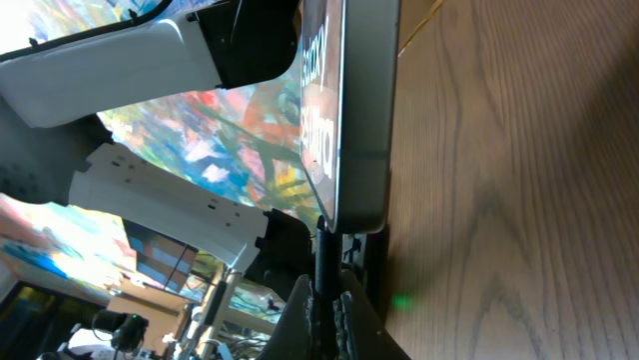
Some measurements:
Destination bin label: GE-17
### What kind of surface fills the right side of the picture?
It is a brown wooden surface with visible grain.

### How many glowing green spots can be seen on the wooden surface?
There is one glowing green spot on the wood.

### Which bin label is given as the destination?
GE-17

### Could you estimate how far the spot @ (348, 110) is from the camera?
Approximately 4.8 cm

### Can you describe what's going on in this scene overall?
A dark gripper reaches in from the bottom edge, close to a dark box-like object with pale lettering on one face, next to a brown wooden surface. On the left are white and black robot arm parts in front of a colorful, painterly backdrop. More equipment and clutter can be seen toward the lower left.

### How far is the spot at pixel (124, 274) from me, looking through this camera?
Approximately 289.7 cm

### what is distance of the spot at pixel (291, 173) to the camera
Approximately 124.2 cm

